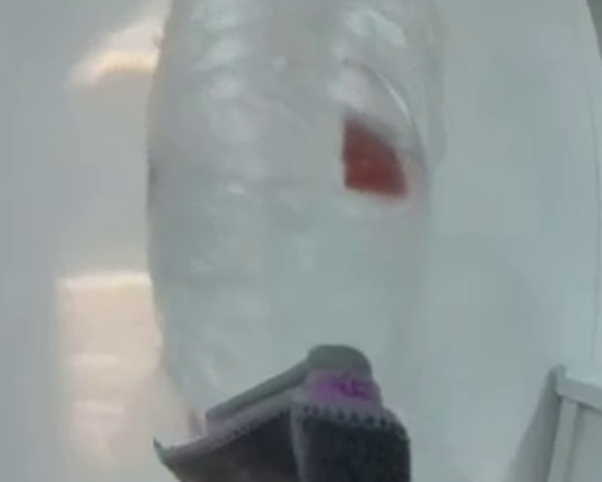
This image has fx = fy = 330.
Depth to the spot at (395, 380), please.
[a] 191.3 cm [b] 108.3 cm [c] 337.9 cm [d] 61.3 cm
[d] 61.3 cm
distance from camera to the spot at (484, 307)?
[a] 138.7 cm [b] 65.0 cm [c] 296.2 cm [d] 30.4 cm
[b] 65.0 cm
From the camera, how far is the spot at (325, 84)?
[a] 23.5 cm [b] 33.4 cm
[a] 23.5 cm
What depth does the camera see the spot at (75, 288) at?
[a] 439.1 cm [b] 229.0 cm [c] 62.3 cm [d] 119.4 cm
[c] 62.3 cm
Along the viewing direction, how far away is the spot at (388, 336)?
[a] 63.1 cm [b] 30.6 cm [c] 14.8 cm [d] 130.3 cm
[a] 63.1 cm
